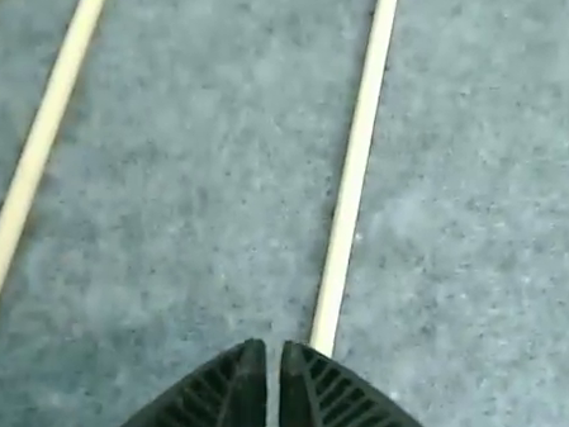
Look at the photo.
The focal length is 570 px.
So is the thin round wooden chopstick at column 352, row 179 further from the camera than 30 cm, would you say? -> no
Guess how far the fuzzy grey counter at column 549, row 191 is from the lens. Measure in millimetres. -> Roughly 170 mm.
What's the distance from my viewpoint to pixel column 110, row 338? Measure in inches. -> Close to 5.8 in.
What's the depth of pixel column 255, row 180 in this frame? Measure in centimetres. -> 16.4 cm or so.
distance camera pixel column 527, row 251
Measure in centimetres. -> It's 16.4 cm away.
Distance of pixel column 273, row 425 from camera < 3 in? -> no
